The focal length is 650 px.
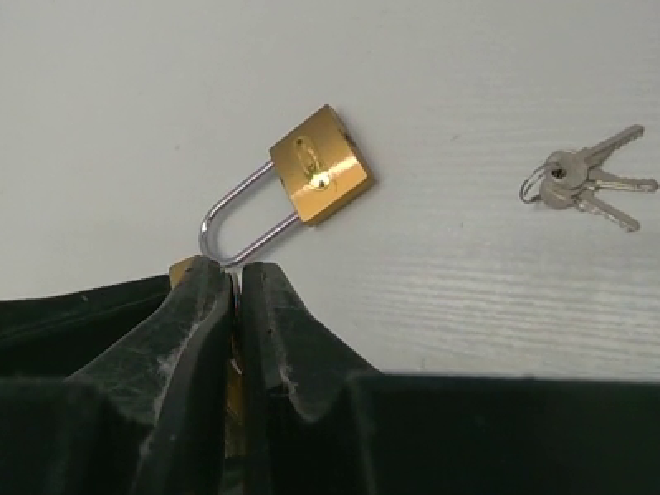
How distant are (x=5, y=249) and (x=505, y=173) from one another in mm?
406

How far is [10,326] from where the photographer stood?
16.3cm

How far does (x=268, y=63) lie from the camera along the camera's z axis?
0.416 m

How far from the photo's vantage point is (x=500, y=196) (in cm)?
32.0

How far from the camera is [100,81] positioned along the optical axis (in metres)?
0.507

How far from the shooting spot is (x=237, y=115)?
0.420 metres

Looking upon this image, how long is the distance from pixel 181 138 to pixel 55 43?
21.9 centimetres

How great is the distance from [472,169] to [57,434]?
31.4 centimetres

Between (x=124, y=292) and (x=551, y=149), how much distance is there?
8.53 inches

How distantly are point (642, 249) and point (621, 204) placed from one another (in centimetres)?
2.1

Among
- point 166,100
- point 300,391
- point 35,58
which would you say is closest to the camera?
point 300,391

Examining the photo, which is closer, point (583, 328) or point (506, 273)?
point (583, 328)

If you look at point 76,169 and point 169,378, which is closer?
point 169,378

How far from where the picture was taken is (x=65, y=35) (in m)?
0.553

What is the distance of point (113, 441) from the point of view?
1.43 inches

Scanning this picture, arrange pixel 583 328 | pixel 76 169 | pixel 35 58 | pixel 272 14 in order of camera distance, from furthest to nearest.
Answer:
pixel 35 58 > pixel 76 169 > pixel 272 14 > pixel 583 328

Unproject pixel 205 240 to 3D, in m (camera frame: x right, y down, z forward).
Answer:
(-0.078, -0.004, 0.401)

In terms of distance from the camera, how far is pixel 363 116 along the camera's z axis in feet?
1.212

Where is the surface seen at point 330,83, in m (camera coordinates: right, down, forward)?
(0.000, -0.099, 0.388)

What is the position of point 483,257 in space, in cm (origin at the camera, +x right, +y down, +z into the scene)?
(7.1, 0.4, 31.7)

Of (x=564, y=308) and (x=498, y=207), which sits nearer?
(x=564, y=308)

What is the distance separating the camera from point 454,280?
1.055ft

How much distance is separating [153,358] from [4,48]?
0.638m
